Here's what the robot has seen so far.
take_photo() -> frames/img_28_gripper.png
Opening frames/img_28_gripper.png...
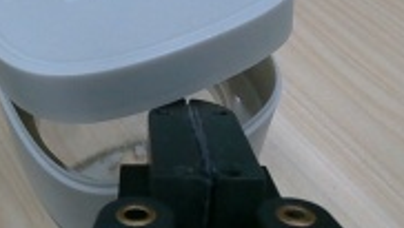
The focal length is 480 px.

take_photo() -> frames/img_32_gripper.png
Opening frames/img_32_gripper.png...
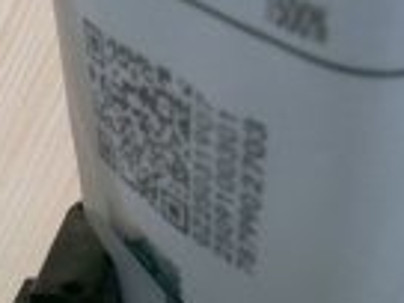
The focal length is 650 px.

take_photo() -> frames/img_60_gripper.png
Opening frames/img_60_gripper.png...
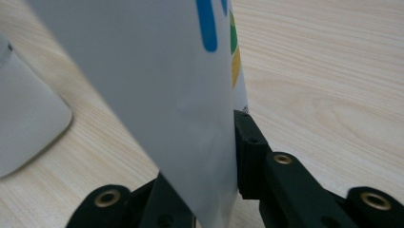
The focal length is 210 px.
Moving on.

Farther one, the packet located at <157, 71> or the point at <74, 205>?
The point at <74, 205>
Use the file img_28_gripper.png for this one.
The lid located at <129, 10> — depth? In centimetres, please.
Around 9.4cm
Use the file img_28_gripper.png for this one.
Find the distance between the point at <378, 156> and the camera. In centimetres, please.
Around 24.7cm
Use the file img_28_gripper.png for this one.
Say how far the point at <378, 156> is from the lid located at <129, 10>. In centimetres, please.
Around 18.7cm
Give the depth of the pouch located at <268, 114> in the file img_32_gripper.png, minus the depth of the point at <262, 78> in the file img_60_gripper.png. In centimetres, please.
-12.2cm
